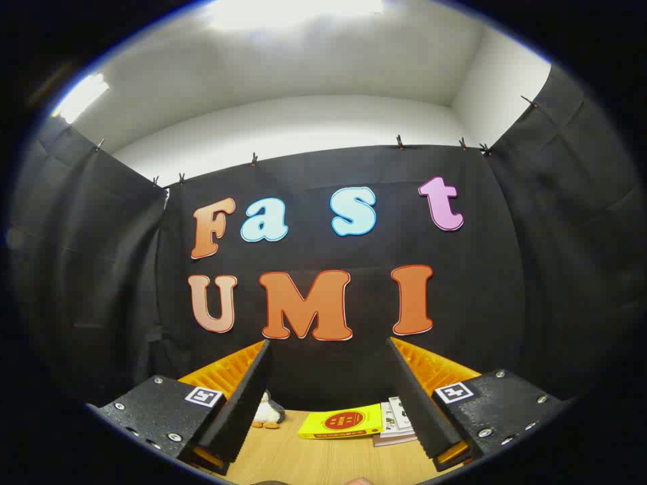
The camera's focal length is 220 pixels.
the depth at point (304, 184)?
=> 1.014 m from the camera.
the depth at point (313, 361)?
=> 0.729 m from the camera.
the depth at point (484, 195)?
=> 0.849 m from the camera.
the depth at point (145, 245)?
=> 1.000 m from the camera.
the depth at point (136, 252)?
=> 0.930 m from the camera.
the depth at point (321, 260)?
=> 0.865 m from the camera.
